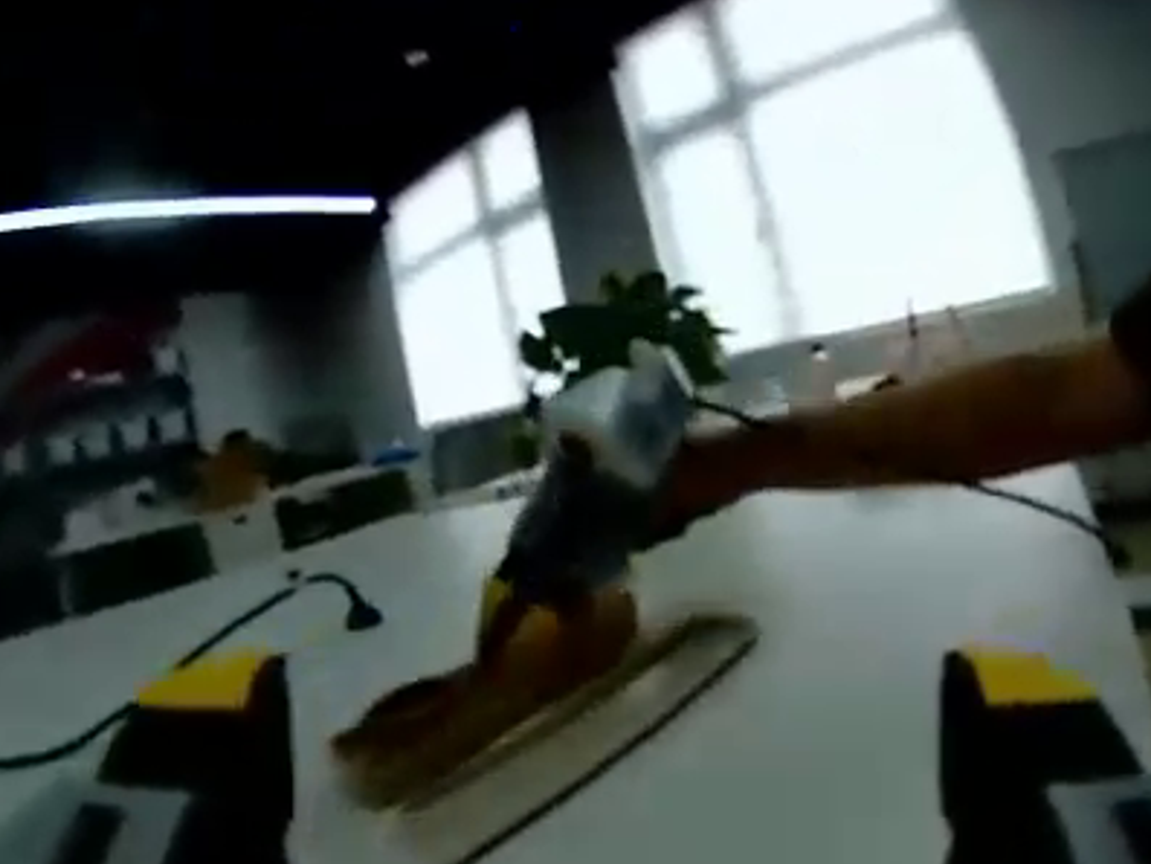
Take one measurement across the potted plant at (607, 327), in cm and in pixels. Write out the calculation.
Physical size ≈ 33.0 cm
Endpoints: (541, 326), (726, 330)
Size in pixels = √((726 − 541)² + (330 − 326)²) = 185 px
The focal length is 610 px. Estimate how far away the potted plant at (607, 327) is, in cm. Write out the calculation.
Distance from the camera = focal length × physical size / size in pixels = 610 × 33.0 / 185 = 108.8 cm
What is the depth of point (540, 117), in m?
3.232
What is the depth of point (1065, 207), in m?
1.733
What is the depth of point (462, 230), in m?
3.797
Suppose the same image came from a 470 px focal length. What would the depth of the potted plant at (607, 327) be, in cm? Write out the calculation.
Distance from the camera = focal length × physical size / size in pixels = 470 × 33.0 / 185 = 83.8 cm
